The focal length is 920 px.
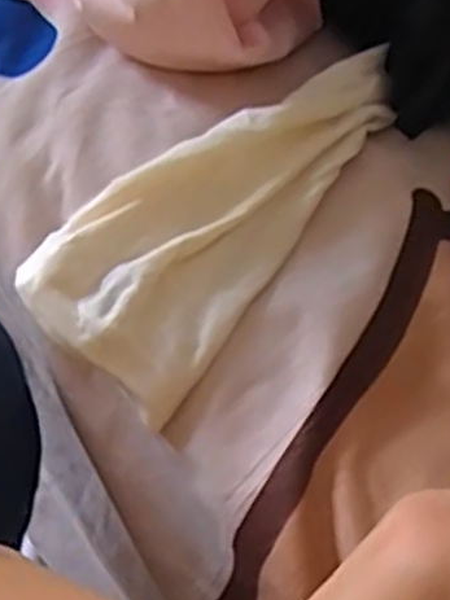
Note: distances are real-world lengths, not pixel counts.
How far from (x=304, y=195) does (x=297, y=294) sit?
1.57 inches

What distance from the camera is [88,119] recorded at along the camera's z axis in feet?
1.229

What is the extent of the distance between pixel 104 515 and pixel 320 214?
21.5 cm

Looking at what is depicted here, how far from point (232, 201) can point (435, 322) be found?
0.087 meters

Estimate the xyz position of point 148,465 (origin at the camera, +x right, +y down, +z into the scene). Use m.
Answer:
(-0.031, 0.066, 0.371)

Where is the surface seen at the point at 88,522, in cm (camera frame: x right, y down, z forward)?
(-7.1, 11.5, 48.3)

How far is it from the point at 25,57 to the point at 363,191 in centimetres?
15.9

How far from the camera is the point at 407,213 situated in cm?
36.5

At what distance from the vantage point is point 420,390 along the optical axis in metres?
0.339

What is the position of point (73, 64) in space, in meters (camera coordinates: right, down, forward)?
(-0.066, -0.103, 0.390)

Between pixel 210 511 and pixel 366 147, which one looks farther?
pixel 366 147

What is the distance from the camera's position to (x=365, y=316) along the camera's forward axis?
0.340 metres

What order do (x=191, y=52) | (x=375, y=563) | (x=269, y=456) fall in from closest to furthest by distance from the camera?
(x=375, y=563) → (x=269, y=456) → (x=191, y=52)

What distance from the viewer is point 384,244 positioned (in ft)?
1.163

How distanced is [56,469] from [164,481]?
129 millimetres

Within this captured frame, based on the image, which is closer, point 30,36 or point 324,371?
point 324,371

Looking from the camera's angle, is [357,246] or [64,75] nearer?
[357,246]

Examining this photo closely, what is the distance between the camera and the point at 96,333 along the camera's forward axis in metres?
0.334

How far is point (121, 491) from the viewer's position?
1.237ft

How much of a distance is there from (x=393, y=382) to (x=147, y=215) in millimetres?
108

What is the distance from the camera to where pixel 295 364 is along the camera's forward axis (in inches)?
13.09

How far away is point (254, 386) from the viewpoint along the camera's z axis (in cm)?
33.3

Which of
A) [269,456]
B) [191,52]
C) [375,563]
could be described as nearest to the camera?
[375,563]
